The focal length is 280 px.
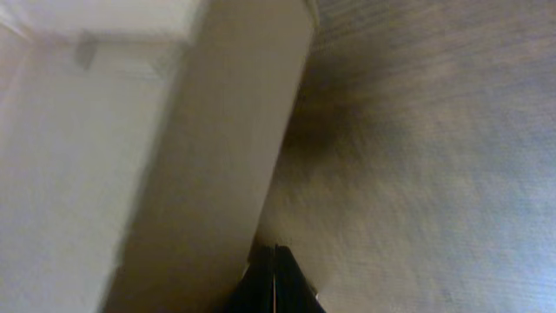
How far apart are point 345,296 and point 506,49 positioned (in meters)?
0.122

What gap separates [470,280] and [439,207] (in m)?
0.030

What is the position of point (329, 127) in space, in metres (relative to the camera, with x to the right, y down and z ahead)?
(0.024, -0.013, 0.126)

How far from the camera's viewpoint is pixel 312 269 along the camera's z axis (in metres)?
0.147

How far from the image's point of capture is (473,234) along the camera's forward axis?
104 millimetres

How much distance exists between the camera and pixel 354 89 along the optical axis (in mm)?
118

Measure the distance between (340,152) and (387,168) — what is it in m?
0.021

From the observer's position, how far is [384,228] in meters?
0.122

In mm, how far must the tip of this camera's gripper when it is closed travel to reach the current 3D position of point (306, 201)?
50

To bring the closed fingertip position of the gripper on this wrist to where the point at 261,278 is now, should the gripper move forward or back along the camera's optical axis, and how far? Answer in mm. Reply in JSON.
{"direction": "back", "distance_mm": 26}

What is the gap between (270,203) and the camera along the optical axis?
15.3 cm

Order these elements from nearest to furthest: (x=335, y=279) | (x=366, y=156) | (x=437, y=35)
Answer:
(x=437, y=35) → (x=366, y=156) → (x=335, y=279)

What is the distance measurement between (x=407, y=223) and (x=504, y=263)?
0.034 metres

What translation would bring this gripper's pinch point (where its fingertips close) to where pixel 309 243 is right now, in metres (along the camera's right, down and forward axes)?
(0.018, 0.010, 0.050)

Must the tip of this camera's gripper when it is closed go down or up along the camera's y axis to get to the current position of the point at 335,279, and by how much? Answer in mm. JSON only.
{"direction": "down", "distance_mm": 27}

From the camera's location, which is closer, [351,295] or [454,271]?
[454,271]

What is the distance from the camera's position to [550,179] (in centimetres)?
9.0

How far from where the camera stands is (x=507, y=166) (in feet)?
0.312

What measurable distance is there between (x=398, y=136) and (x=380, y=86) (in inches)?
0.82

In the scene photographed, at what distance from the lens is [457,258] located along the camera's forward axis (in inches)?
4.28

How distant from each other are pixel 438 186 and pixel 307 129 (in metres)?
0.059

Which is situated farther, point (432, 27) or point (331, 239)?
point (331, 239)

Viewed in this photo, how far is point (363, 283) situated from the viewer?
5.22 inches

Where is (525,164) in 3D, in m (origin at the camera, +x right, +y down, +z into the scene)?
(0.083, 0.003, 0.093)

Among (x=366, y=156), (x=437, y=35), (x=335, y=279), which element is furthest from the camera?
(x=335, y=279)

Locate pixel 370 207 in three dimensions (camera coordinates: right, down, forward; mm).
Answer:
(42, 23, 124)

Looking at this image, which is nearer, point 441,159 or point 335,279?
point 441,159
